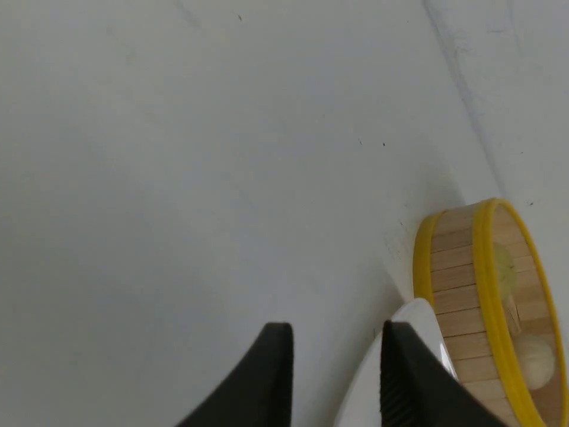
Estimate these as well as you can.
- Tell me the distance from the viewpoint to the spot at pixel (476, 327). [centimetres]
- 40.4 centimetres
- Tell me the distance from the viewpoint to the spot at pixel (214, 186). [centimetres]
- 26.6 centimetres
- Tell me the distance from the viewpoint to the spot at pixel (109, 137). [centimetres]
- 22.1 centimetres
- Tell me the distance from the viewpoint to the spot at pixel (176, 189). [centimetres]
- 24.4 centimetres
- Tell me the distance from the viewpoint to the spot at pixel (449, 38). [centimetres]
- 71.1 centimetres
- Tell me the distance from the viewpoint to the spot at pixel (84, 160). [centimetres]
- 20.8 centimetres
